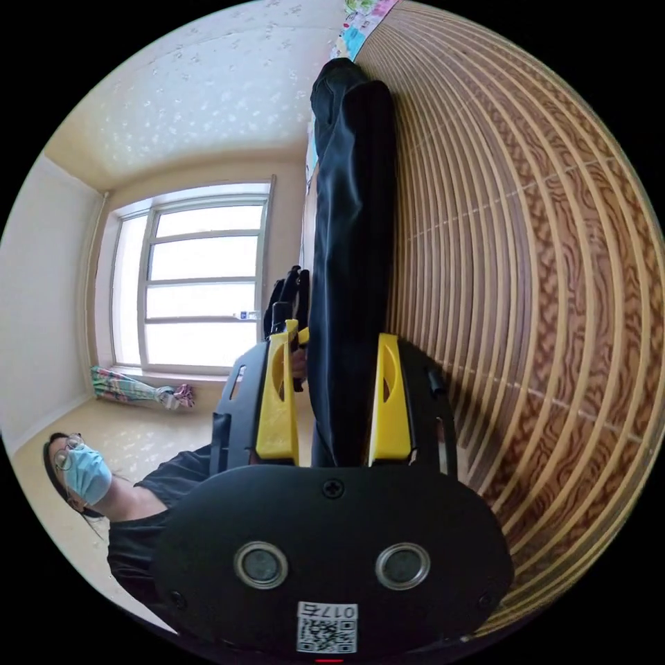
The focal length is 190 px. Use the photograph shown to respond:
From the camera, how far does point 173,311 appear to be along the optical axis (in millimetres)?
1436

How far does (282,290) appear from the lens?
71.8cm

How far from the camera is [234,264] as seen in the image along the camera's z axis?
4.946 ft

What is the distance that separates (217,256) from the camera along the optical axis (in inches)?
57.75

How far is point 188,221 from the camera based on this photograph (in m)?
1.369
